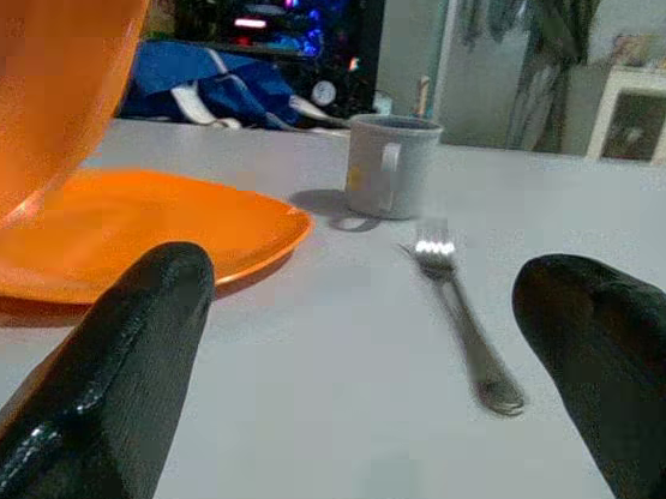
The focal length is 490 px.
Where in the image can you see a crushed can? no crushed can in this image
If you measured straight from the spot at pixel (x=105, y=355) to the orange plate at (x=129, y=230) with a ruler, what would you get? 0.312 metres
